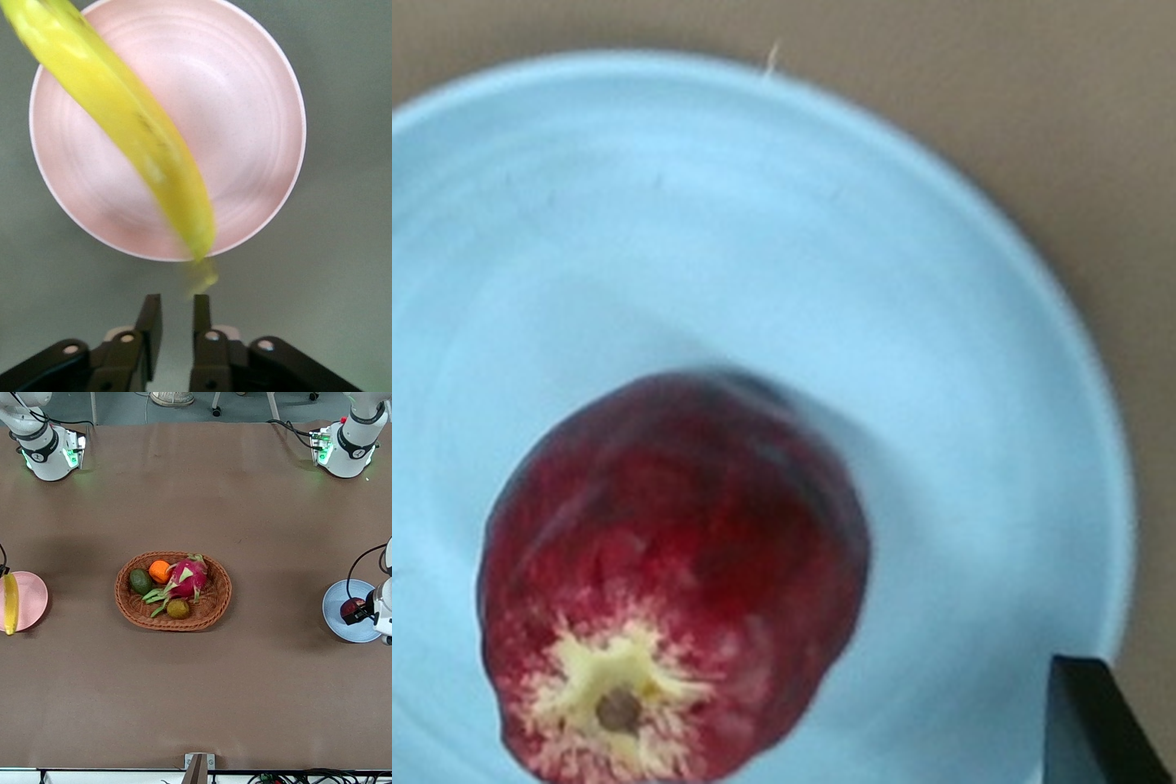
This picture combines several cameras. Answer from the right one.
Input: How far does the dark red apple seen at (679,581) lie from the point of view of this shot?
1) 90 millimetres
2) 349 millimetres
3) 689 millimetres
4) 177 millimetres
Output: 4
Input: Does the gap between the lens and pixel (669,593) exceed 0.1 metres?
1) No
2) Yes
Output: 2
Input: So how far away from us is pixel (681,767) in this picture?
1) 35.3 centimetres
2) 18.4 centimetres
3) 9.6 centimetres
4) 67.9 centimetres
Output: 2
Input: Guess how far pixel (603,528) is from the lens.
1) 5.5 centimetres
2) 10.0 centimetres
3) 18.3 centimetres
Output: 3
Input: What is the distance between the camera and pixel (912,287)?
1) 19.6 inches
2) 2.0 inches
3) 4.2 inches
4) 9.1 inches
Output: 4
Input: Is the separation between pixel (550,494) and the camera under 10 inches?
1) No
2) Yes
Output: 2
